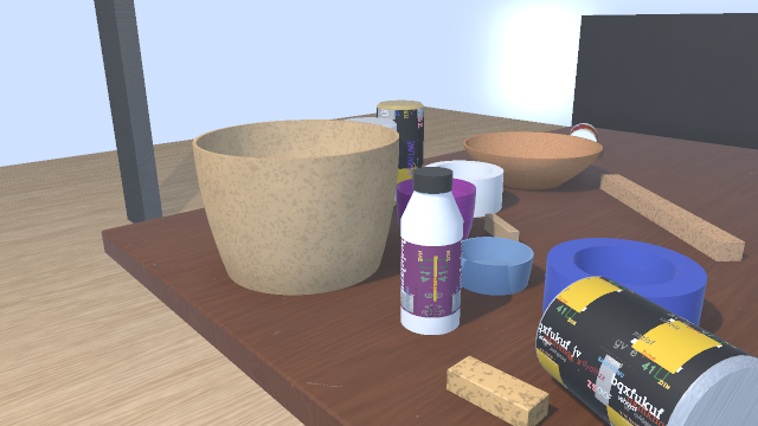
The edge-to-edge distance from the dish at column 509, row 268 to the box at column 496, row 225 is 1.8 inches.
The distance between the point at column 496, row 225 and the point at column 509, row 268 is 5.6 inches.
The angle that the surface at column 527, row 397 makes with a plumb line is 90 degrees.
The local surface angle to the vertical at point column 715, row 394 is 0 degrees.
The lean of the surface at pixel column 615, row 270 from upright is 0 degrees.
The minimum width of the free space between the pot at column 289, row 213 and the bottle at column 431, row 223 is 2.1 inches.
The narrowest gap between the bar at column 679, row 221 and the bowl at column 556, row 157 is 0.8 inches.
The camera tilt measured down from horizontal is 18 degrees.
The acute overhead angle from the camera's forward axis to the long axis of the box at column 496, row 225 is 14 degrees.
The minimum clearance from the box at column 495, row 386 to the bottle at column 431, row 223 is 2.2 inches.
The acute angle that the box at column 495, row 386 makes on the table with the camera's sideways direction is 46 degrees.
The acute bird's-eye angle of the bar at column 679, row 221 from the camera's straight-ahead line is 4 degrees.
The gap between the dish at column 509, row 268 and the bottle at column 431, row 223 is 1.6 inches.
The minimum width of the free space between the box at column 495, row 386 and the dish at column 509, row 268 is 4.9 inches.
